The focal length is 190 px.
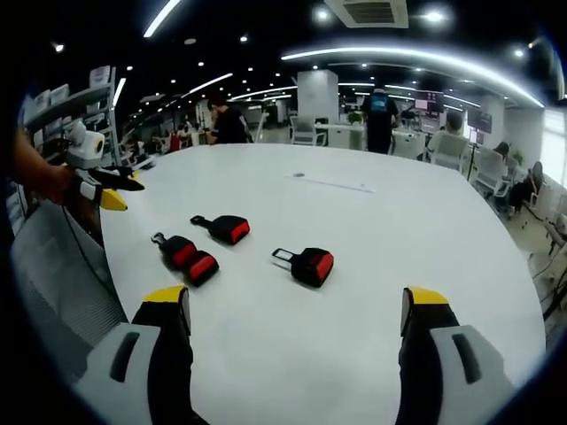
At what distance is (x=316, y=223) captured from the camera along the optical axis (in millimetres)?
383

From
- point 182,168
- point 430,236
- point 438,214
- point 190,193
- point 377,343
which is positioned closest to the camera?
point 377,343

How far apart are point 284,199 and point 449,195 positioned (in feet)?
1.89

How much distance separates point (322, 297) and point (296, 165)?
643 millimetres

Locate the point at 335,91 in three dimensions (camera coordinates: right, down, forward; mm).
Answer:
(1297, -3292, 4415)

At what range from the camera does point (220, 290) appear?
0.24 metres

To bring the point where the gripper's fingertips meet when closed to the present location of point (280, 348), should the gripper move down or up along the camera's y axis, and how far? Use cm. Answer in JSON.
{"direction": "down", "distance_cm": 9.0}

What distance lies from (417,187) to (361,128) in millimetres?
2627

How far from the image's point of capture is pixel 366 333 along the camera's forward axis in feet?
0.55

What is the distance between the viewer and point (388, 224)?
1.178ft

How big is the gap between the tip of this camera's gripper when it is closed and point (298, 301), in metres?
0.11

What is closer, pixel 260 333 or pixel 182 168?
pixel 260 333

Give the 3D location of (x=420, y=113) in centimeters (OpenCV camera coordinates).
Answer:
(259.7, -187.9, 267.3)

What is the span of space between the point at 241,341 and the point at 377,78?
5.87 m

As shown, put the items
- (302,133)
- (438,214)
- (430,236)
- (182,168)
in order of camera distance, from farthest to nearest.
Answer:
1. (302,133)
2. (182,168)
3. (438,214)
4. (430,236)

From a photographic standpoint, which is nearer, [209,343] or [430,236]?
[209,343]

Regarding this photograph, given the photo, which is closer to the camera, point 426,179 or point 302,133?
point 426,179

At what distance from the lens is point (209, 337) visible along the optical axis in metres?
0.17

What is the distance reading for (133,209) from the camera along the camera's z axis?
1.633ft

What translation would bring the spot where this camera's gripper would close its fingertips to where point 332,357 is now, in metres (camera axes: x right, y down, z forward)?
(0.042, 0.095, 0.022)

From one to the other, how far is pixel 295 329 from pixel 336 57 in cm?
550.3

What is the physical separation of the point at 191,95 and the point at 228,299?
6798 mm

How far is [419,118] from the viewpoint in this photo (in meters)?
2.71

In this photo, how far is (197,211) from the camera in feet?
1.50

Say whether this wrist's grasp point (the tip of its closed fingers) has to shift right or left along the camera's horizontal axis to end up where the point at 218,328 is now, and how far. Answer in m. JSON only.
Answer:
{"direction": "left", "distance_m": 0.090}

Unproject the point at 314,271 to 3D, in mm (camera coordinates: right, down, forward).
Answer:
(33, 81, 232)

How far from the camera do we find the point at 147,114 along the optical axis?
4334 millimetres
